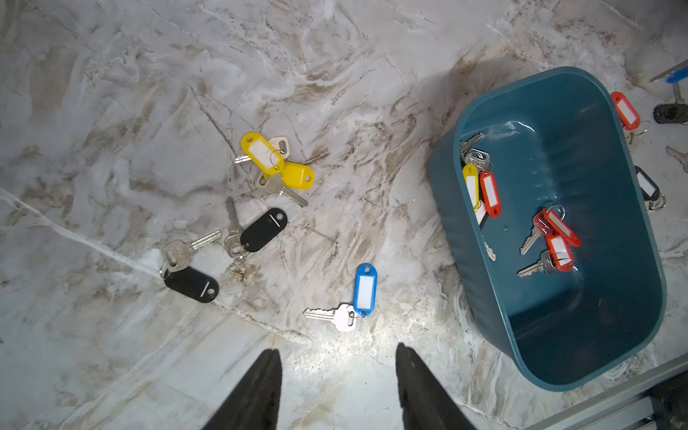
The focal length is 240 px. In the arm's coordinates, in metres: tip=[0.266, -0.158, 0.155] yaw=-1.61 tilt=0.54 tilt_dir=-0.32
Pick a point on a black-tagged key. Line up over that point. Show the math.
Black-tagged key: at (261, 232)
Where the gripper would land: (316, 286)
Offset right in the image ~ -0.052 m
Offset up in the image ~ 0.050 m
Image right, in the arm's axes = (cos(yaw), sin(yaw)) = (cos(-1.61), sin(-1.61)) = (-0.039, -0.999)
Image up, in the arm's axes = (-sin(yaw), cos(yaw)) = (0.999, -0.039)
Move = offset right * image right + offset up * image up = -0.052 * (-0.039, -0.999) + 0.050 * (0.999, -0.039) = (0.052, 0.050) m
New position = tip + move = (0.266, -0.158) + (0.052, 0.050) = (0.318, -0.108) m
Length of the move = sqrt(0.052**2 + 0.050**2) = 0.072 m
Lined up already (within 0.02 m)? 0.072 >= 0.02, so no
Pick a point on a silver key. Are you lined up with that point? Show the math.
Silver key: at (342, 315)
Where the gripper would land: (316, 286)
Offset right in the image ~ 0.026 m
Offset up in the image ~ -0.028 m
Image right, in the arm's axes = (cos(yaw), sin(yaw)) = (cos(-1.61), sin(-1.61)) = (-0.039, -0.999)
Image up, in the arm's axes = (-sin(yaw), cos(yaw)) = (0.999, -0.039)
Move = offset right * image right + offset up * image up = 0.026 * (-0.039, -0.999) + (-0.028) * (0.999, -0.039) = (-0.029, -0.025) m
New position = tip + move = (0.266, -0.158) + (-0.029, -0.025) = (0.237, -0.183) m
Length of the move = sqrt((-0.029)**2 + (-0.025)**2) = 0.038 m
Lined up (within 0.02 m)? 0.038 >= 0.02, so no
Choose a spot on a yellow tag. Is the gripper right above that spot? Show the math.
Yellow tag: at (266, 156)
Where the gripper would land: (316, 286)
Offset right in the image ~ -0.048 m
Offset up in the image ~ 0.115 m
Image right, in the arm's axes = (cos(yaw), sin(yaw)) = (cos(-1.61), sin(-1.61)) = (-0.039, -0.999)
Image up, in the arm's axes = (-sin(yaw), cos(yaw)) = (0.999, -0.039)
Move = offset right * image right + offset up * image up = -0.048 * (-0.039, -0.999) + 0.115 * (0.999, -0.039) = (0.117, 0.043) m
New position = tip + move = (0.266, -0.158) + (0.117, 0.043) = (0.383, -0.115) m
Length of the move = sqrt(0.117**2 + 0.043**2) = 0.125 m
Lined up (within 0.02 m)? 0.125 >= 0.02, so no
